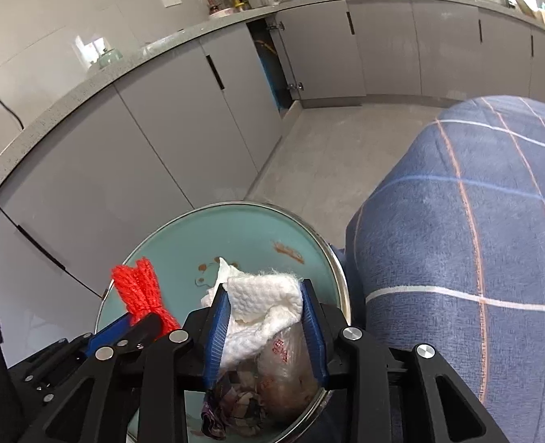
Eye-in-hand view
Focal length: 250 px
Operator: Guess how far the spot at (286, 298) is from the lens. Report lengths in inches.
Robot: 4.2 inches
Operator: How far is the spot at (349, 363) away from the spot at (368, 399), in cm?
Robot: 1.9 centimeters
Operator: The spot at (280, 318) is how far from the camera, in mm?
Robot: 106 millimeters
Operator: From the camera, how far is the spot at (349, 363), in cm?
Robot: 6.7 centimeters
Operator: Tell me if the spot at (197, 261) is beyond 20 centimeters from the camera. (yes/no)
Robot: Yes
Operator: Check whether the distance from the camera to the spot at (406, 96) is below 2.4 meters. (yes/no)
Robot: Yes
